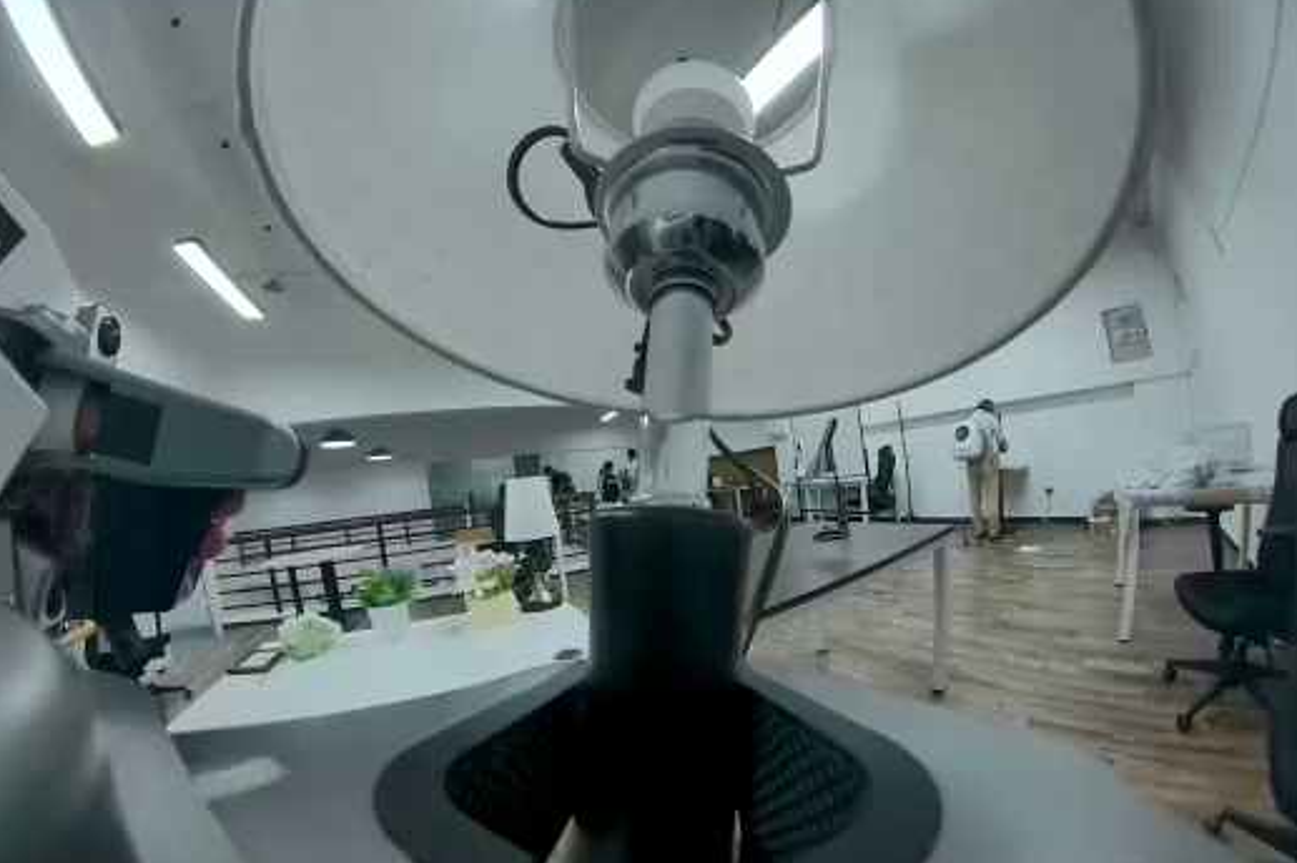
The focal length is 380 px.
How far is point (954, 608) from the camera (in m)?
2.038
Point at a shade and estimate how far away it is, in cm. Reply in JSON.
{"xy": [530, 513], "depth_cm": 98.1}
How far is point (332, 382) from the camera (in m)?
3.166
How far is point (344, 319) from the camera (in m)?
3.181
